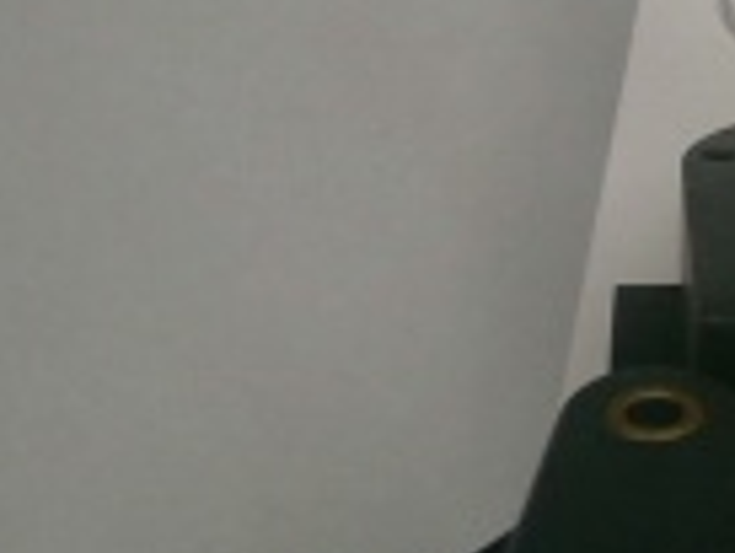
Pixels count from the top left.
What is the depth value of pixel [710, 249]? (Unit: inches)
About 3.1 in.

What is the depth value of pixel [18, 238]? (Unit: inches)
About 6.4 in.

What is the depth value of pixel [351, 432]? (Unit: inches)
About 5.6 in.

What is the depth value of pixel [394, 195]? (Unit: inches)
About 6.1 in.

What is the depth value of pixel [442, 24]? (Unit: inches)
About 6.6 in.

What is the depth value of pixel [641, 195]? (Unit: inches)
About 3.8 in.

